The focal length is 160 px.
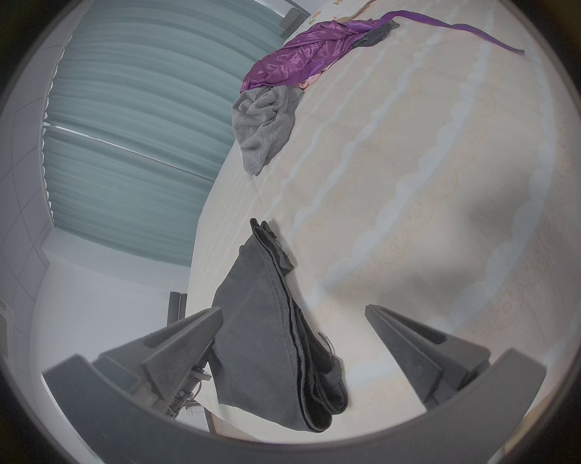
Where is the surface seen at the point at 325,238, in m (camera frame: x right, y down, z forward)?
(0.033, 0.006, 0.148)

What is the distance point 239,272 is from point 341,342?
0.564ft

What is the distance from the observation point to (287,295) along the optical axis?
147 mm

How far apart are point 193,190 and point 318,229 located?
1806mm

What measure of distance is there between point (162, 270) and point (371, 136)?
2891 mm

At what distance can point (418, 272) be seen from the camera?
79 mm

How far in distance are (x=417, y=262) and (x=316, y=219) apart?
102 mm

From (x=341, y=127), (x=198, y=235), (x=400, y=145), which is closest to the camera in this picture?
(x=400, y=145)

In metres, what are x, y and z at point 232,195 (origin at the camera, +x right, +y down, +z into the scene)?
(-0.188, -0.119, 0.489)

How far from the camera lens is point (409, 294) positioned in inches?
3.12

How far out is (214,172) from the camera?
4.807 feet

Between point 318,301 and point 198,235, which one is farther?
point 198,235

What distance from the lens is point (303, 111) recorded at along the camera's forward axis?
0.26 meters

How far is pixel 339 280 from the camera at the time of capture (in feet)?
0.41

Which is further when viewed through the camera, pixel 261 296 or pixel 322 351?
pixel 261 296

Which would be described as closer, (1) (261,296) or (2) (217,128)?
(1) (261,296)

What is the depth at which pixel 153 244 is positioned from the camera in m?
1.81

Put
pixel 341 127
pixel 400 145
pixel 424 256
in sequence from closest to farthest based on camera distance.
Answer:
pixel 424 256
pixel 400 145
pixel 341 127

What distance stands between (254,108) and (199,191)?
1.61 metres

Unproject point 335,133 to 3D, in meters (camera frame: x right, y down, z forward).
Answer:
(0.057, -0.123, 0.172)

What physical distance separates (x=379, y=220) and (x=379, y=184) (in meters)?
0.03

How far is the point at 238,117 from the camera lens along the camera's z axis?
274mm

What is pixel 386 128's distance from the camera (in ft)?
0.38
